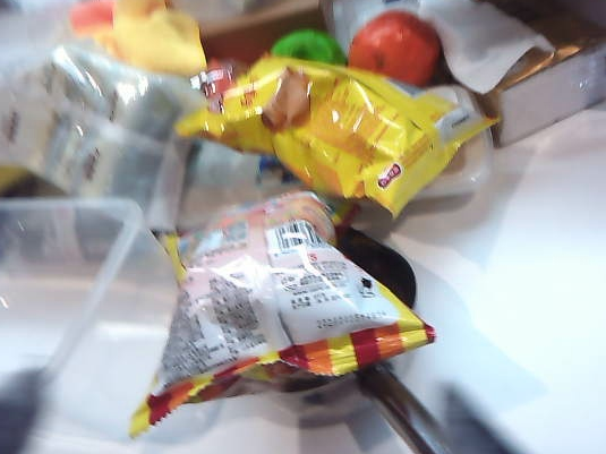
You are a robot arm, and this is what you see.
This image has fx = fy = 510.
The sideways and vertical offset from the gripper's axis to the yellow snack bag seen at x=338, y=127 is 3.7 centimeters to the right and 6.4 centimeters down.
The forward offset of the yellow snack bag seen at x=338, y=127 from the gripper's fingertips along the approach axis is 24.5 centimeters.
